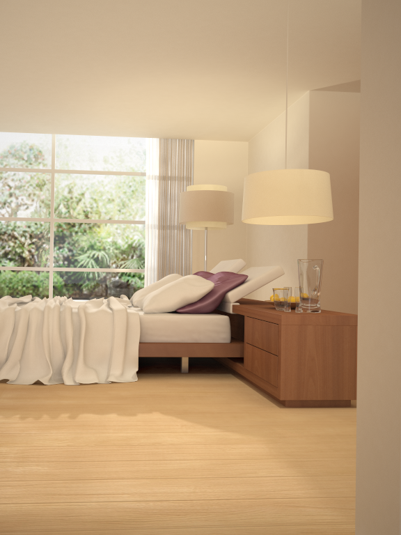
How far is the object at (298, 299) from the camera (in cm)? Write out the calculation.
Edge pixels: (297, 287), (299, 312)
Actual span ≈ 15.7 cm
Span in pixels = √((299 - 297)² + (312 - 287)²) = 25 px
Focal length ≈ 620 px
Distance from the camera = focal length · actual span / span in pixels = 620 · 15.7 / 25 = 389.4 cm
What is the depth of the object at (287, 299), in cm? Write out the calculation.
Edge pixels: (287, 287), (288, 311)
Actual span ≈ 15.5 cm
Span in pixels = √((288 - 287)² + (311 - 287)²) = 24 px
Distance from the camera = focal length · actual span / span in pixels = 620 · 15.5 / 24 = 400.4 cm
